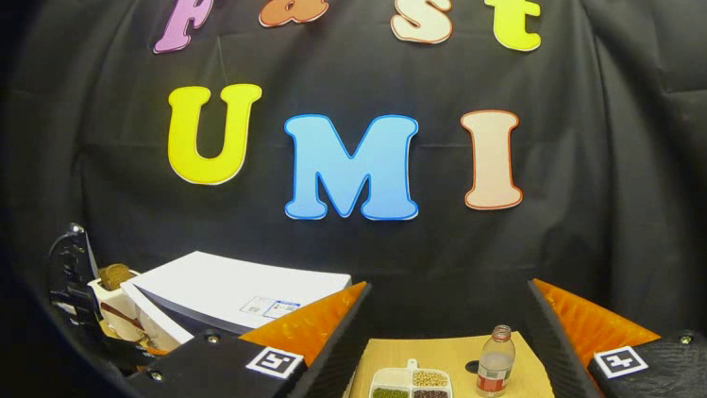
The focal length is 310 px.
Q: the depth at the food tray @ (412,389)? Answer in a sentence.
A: That's 47.8 cm.
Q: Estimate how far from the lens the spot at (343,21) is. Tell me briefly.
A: Estimated at 75.6 cm.
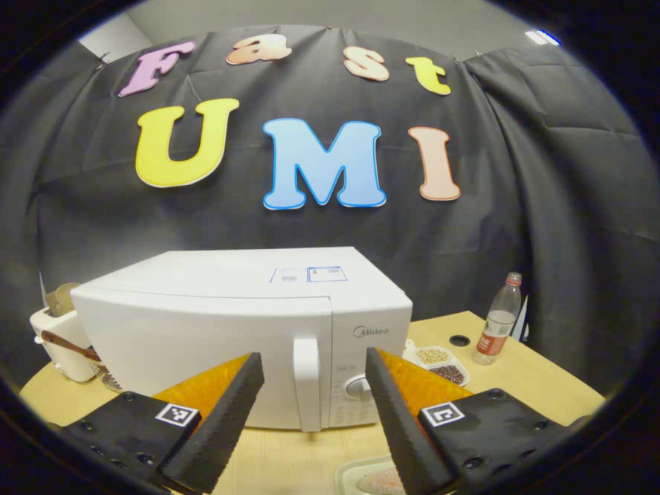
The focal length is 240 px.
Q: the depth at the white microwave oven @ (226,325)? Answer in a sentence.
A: That's 19.0 cm.
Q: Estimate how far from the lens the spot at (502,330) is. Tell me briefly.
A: Estimated at 36.5 cm.
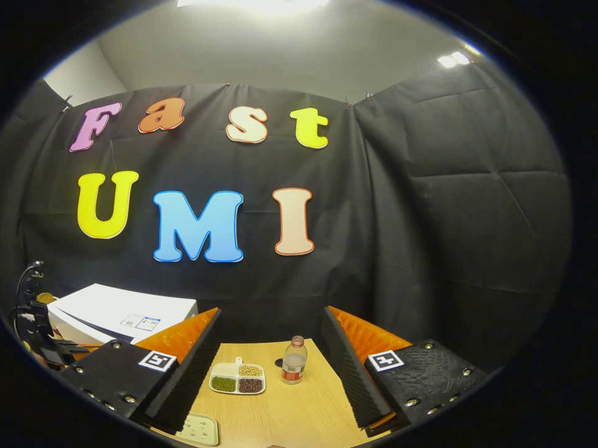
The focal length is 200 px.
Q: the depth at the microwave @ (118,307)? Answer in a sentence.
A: That's 30.9 cm.
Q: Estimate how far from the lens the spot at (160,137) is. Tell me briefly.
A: Estimated at 62.2 cm.
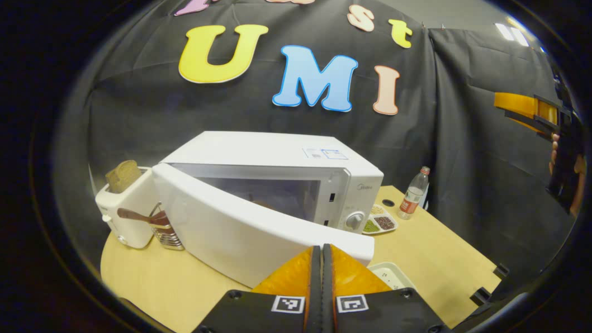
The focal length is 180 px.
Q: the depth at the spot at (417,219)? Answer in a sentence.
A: That's 57.5 cm.
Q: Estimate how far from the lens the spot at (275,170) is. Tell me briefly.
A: Estimated at 31.4 cm.
